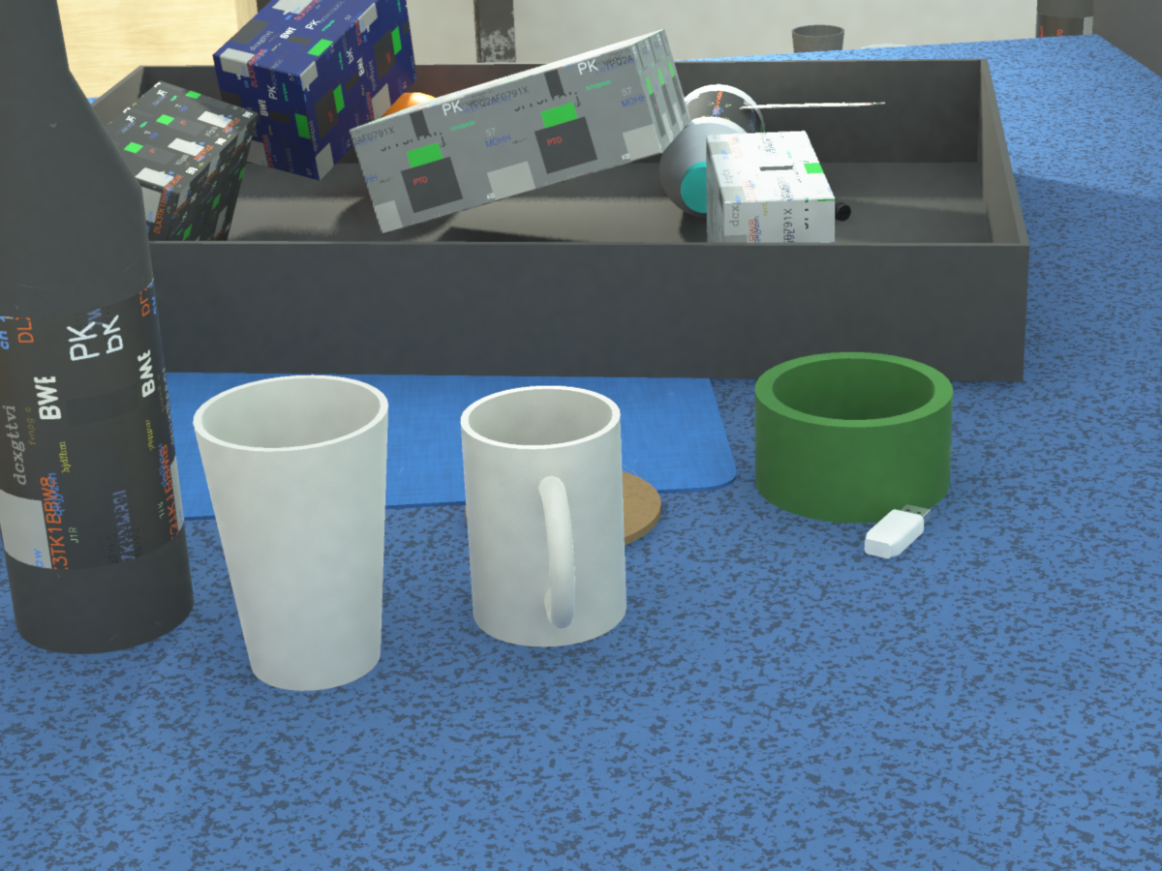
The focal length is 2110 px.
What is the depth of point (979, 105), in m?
1.446
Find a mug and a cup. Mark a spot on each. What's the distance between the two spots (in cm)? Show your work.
Mug: at (544, 514), depth ≈ 82.2 cm
Cup: at (301, 522), depth ≈ 80.7 cm
Offset across the image ≈ 9.3 cm
Depth offset = 82.2 − 80.7 = 1.5 cm
Straight-line distance = √(offset across the image² + depth offset²) = √(9.3² + 1.5²) = 9.4 cm
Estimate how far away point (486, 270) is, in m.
1.118
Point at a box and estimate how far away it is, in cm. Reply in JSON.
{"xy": [316, 76], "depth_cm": 131.8}
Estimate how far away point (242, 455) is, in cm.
79.5
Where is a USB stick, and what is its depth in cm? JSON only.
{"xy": [896, 531], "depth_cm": 93.4}
